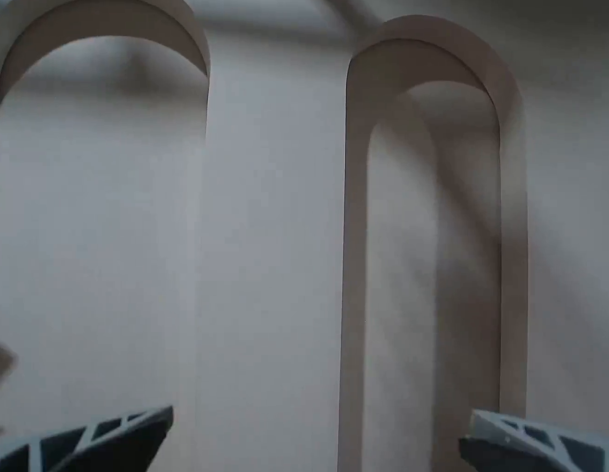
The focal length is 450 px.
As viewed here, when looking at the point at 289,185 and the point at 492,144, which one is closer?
the point at 289,185

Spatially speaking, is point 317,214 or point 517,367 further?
point 517,367

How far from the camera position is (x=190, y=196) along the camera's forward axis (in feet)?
5.610

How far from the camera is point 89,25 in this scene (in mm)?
1725

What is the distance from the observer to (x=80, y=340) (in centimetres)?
155.4

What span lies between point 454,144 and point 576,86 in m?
0.646

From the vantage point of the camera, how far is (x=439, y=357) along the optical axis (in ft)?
6.020

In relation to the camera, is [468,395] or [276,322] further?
[468,395]

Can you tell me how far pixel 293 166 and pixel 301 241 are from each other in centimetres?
26.7

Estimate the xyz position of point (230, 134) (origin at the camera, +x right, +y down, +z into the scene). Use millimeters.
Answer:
(-255, -352, 1586)

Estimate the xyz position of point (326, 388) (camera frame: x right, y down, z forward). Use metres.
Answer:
(0.075, 0.529, 1.527)

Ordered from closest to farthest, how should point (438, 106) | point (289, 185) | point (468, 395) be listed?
point (289, 185) < point (468, 395) < point (438, 106)

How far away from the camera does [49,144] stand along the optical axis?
5.348 feet

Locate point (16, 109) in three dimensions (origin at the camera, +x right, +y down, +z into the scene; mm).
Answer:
(-1065, -481, 1622)

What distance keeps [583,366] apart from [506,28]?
4.934 ft

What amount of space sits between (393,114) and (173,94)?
90.4 cm

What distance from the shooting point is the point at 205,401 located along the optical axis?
1.441 m

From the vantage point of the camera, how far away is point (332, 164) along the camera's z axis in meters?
1.650

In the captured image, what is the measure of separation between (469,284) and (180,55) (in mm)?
1514

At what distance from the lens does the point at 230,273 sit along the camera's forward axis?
151.8cm

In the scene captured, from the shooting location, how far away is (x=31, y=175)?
5.254ft

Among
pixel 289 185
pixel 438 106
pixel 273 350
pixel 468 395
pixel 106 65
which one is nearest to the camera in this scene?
pixel 273 350

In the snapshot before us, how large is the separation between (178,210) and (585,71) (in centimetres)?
193.5
